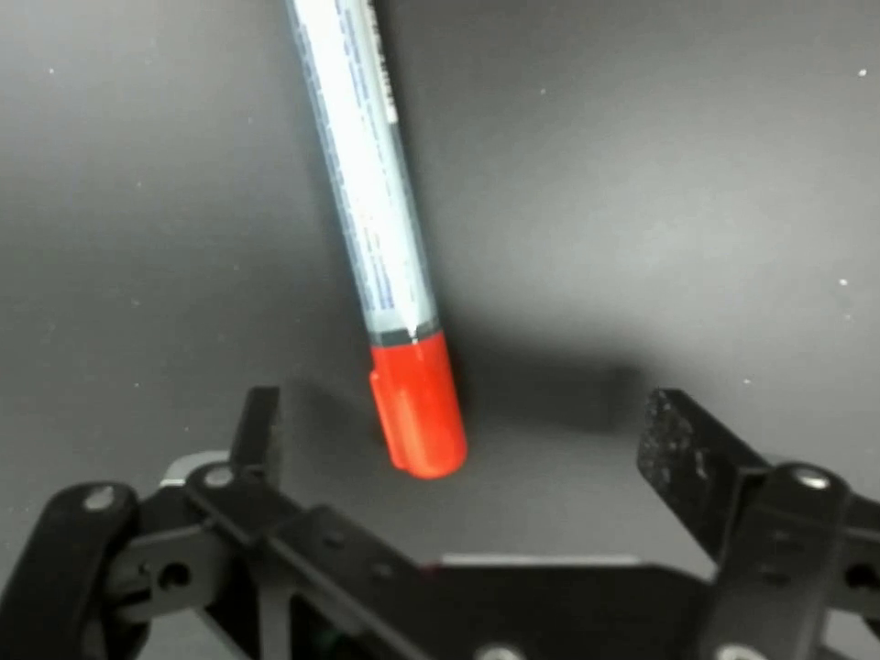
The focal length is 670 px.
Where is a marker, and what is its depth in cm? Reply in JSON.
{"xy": [338, 38], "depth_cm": 14.0}
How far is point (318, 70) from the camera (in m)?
0.144
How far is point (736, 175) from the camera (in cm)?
15.8
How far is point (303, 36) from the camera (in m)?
0.143
